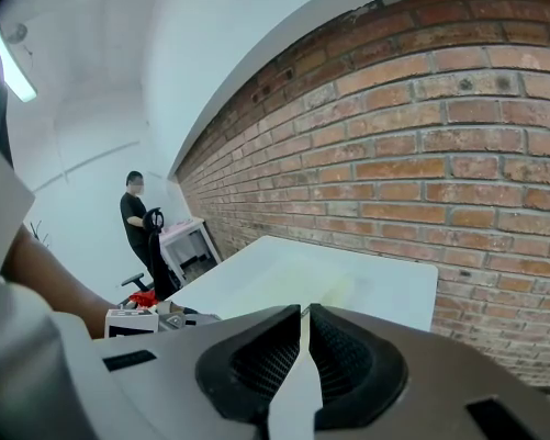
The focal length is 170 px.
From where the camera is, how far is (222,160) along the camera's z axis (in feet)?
3.358

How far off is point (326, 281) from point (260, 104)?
2.263ft

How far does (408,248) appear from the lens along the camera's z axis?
382mm

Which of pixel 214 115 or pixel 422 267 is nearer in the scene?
pixel 422 267

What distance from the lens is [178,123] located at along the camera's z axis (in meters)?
0.973

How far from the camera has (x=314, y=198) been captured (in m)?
0.589

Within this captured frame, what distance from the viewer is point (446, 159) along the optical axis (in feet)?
0.782

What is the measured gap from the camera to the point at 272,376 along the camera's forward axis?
68 mm

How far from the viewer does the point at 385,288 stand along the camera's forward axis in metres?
0.351

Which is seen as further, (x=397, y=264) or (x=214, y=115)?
(x=214, y=115)

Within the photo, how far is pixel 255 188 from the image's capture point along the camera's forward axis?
862mm

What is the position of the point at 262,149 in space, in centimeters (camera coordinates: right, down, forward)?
(-5.7, -30.2, 69.6)

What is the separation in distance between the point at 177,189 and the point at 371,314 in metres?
2.891

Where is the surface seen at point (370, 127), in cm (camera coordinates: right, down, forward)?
(23.3, -23.8, 34.7)

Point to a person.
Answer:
(134, 220)

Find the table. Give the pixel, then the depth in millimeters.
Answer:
[392, 279], 366 millimeters

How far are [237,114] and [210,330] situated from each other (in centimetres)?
86.9

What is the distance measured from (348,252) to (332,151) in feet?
1.157
